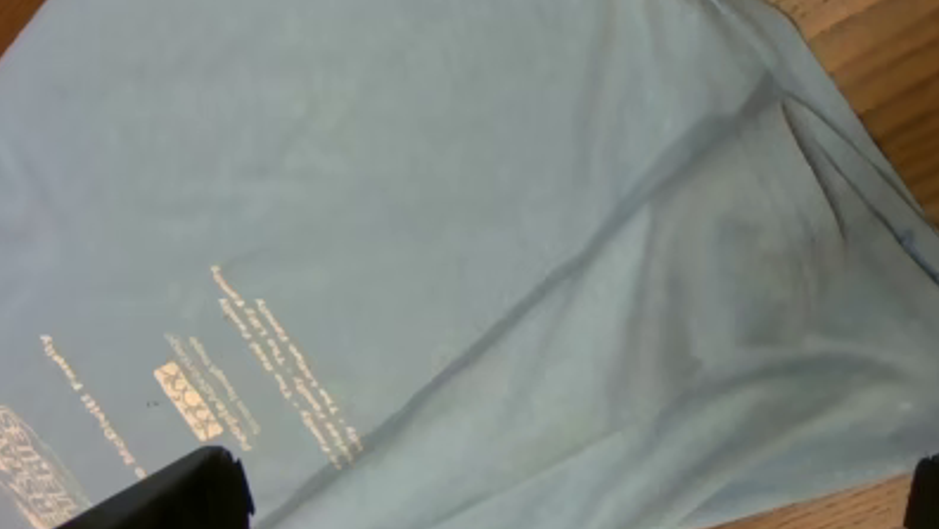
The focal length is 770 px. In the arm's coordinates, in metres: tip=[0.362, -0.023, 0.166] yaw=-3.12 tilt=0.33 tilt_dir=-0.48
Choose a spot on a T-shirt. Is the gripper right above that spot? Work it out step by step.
T-shirt: pixel (401, 202)
Where the gripper would land: (728, 182)
Offset right in the picture ≈ -0.123 m
Offset up in the picture ≈ -0.017 m
Picture right, in the arm's axes = (cos(yaw), sin(yaw)) = (cos(-3.12), sin(-3.12)) = (-1.000, -0.022)
Picture up, in the arm's axes = (-sin(yaw), cos(yaw)) = (0.022, -1.000)
Move = offset right × picture right + offset up × picture up = -0.123 × (-1.000, -0.022) + (-0.017) × (0.022, -1.000) = (0.123, 0.020) m
Target = tip + move = (0.362, -0.023) + (0.123, 0.020) = (0.485, -0.003) m
Distance to move = √(0.123² + 0.020²) = 0.125 m
Lined up (within 0.02 m)? 0.125 ≥ 0.02, so no
